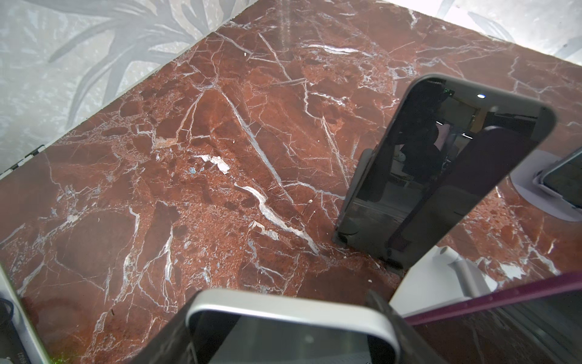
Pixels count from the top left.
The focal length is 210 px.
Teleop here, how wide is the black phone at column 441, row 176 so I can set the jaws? about 0.08 metres
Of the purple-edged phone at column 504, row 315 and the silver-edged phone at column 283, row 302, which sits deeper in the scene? the purple-edged phone
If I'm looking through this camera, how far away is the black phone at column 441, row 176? about 0.14 metres
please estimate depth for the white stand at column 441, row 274 about 0.20 metres
